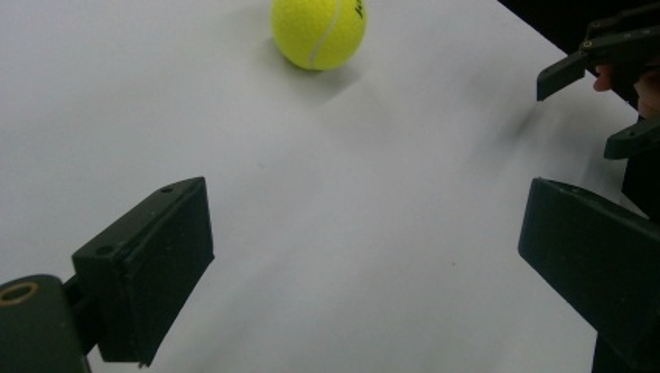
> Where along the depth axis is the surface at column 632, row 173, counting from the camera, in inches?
About 13 in from the camera.
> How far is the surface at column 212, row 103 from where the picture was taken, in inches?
I'd estimate 9 in.
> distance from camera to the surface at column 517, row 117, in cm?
The camera is 32 cm from the surface at column 517, row 117.
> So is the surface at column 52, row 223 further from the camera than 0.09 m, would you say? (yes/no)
Yes
